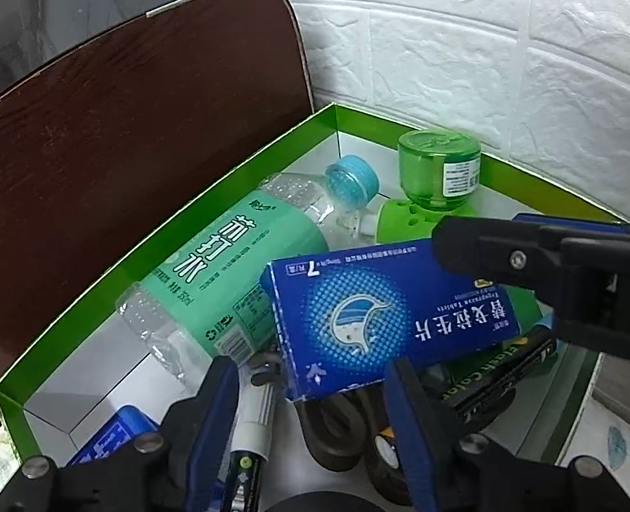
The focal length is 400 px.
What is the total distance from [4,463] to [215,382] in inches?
8.35

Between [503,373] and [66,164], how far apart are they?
220 mm

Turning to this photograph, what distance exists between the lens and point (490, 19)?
6.26 inches

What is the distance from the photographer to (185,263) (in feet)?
0.565

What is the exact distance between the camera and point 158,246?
7.89 inches

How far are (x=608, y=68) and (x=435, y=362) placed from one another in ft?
0.521

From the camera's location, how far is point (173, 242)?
0.679 ft

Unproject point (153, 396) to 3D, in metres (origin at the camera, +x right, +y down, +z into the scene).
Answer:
(-0.094, 0.082, 0.206)

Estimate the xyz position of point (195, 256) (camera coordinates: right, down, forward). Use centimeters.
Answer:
(-5.4, 0.0, 17.4)

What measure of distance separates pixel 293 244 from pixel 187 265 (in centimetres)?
4.9

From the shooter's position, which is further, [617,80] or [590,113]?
[590,113]

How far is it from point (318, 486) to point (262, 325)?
0.083 m

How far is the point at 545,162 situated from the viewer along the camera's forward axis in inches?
7.47

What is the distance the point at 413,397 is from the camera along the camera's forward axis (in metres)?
0.094

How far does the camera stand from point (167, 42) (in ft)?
0.551

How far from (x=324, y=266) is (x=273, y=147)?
0.362ft

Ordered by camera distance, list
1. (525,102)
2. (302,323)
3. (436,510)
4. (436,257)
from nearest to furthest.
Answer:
(436,510) → (436,257) → (302,323) → (525,102)

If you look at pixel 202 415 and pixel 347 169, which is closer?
pixel 202 415

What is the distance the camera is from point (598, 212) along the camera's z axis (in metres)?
0.171

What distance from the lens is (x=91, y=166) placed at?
172 mm

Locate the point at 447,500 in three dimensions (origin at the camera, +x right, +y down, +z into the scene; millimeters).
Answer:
(26, 48, 64)

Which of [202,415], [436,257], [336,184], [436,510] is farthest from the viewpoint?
[336,184]

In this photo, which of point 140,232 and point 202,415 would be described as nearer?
point 202,415
